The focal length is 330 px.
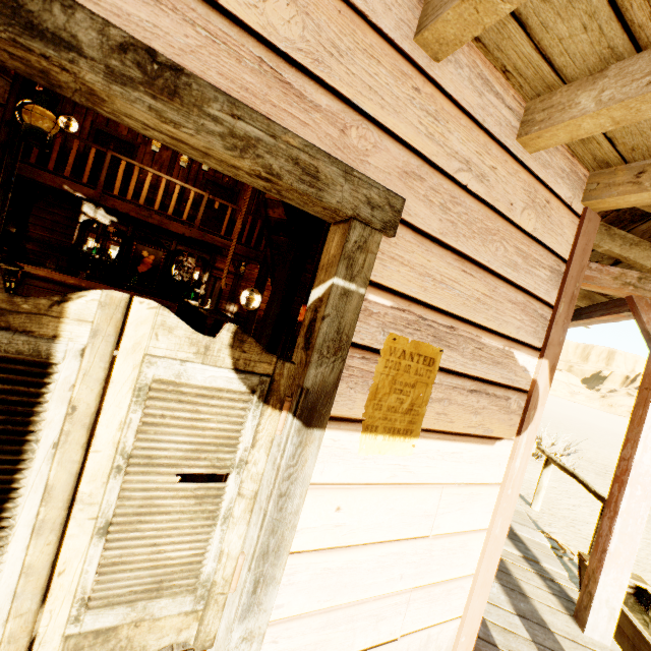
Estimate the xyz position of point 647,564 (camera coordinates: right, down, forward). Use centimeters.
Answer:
(493, 365, 498)

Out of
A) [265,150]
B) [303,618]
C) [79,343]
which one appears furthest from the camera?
[303,618]

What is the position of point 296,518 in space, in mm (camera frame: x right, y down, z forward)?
(-108, 716, 1209)

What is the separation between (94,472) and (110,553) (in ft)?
0.89

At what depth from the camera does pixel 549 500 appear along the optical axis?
21.3ft

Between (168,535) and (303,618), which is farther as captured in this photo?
(303,618)

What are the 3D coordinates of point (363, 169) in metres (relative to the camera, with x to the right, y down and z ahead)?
(0.14, -0.55, 1.15)

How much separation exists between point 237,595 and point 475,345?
56.3 inches

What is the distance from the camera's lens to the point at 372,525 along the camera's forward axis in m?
1.44

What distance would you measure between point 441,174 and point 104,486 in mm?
1598

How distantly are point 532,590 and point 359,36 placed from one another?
406 centimetres

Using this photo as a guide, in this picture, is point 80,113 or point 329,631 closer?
point 329,631

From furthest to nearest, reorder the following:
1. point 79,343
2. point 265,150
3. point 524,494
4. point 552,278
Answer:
point 524,494
point 552,278
point 265,150
point 79,343

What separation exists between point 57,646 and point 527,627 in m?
2.97

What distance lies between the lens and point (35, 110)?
1.93 m

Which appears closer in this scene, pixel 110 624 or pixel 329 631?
pixel 110 624

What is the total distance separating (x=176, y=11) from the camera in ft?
2.72

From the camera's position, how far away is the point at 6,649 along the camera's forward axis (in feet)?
2.88

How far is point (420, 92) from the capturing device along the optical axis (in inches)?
48.0

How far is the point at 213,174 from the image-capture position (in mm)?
10906

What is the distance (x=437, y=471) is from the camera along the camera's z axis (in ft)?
5.24

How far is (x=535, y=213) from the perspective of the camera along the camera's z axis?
1666mm

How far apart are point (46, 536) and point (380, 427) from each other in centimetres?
111
